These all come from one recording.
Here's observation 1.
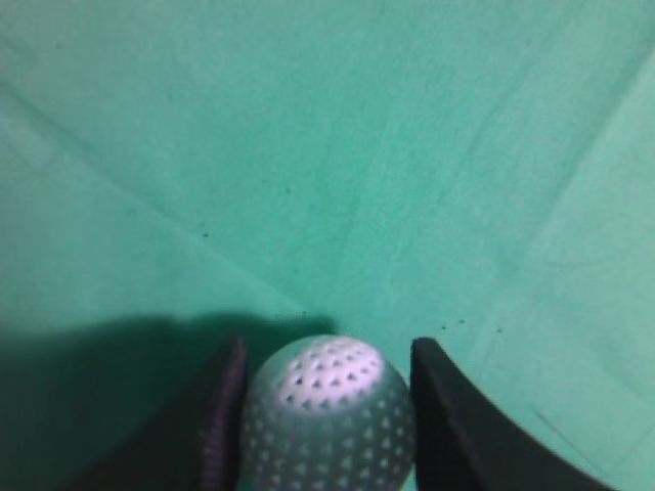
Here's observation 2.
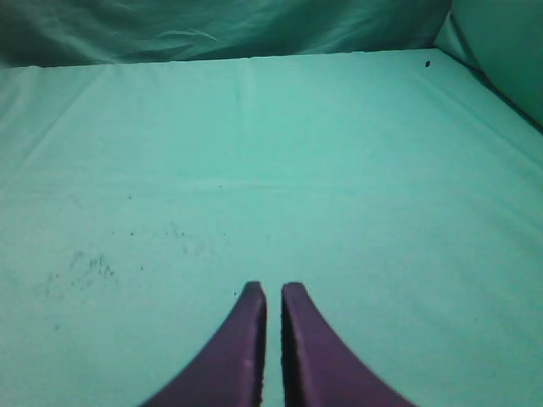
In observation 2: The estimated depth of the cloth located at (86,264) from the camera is 0.329 m.
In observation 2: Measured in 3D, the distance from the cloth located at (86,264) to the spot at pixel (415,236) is 0.260 m.
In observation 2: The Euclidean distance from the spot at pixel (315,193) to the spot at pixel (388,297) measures 0.125 m.
